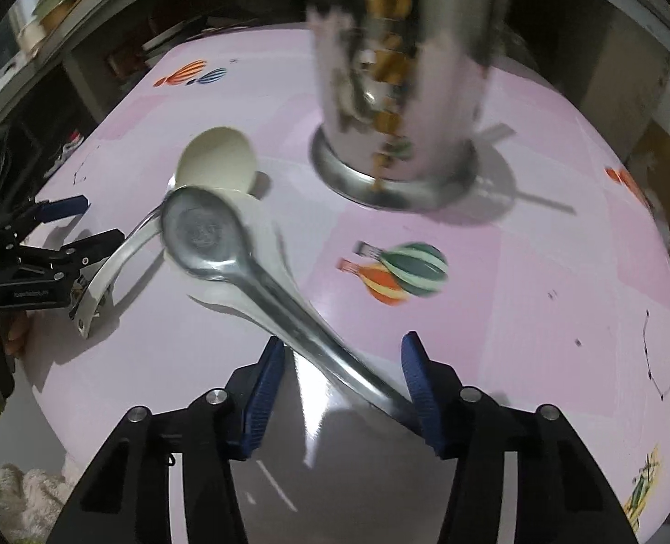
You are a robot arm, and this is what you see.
Operator: How much distance separates the camera from pixel <420, 286>? Report lengths in centimeters. Answer in JSON.
Robot: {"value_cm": 13.6}
Operator: distance from camera to pixel <230, 102>? Report lengths in centimeters. Answer in JSON.
Robot: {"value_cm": 23.5}
Operator: Estimate the distance from the camera to pixel <469, 250>. Report lengths in centimeters. Answer in JSON.
Robot: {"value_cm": 14.2}
Operator: What is the distance between the camera and pixel <186, 178>? Report lengths in centimeters. Answer in JSON.
Robot: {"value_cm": 15.5}
Operator: Tell me how far into the scene pixel <138, 110> sits, measured from the camera. Report lengths in centimeters. Answer in JSON.
Robot: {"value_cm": 27.2}
Operator: Tell me the distance from the camera to pixel <352, 61>. Report lengths in centimeters. Answer in JSON.
Robot: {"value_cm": 9.8}
